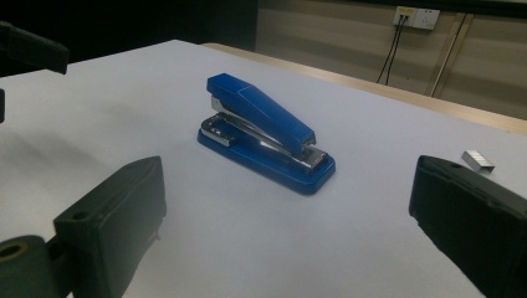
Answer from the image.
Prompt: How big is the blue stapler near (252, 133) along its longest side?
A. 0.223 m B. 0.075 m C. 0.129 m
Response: C

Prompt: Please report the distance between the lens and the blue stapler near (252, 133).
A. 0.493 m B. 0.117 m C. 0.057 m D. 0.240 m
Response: D

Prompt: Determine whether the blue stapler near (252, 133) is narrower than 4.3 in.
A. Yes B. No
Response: A

